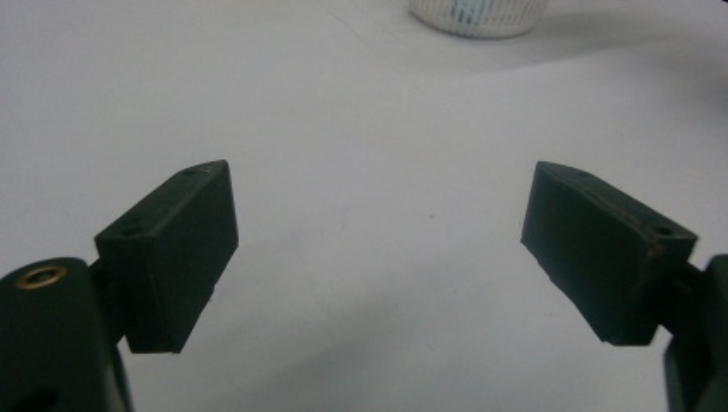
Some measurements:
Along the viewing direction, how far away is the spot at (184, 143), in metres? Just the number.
0.186
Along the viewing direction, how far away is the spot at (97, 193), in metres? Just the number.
0.158
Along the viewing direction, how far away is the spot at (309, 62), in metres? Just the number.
0.258
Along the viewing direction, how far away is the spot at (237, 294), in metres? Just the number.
0.134
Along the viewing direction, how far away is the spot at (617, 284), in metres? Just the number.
0.072
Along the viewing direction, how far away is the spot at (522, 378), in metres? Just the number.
0.125
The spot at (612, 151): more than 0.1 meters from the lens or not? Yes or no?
yes
